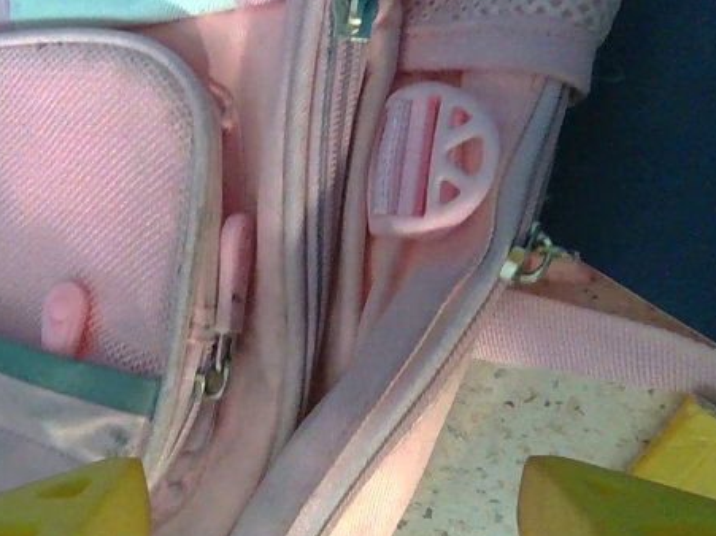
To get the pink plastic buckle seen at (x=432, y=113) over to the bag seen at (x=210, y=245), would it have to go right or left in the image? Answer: left
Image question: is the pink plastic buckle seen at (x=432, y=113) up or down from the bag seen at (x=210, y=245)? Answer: up
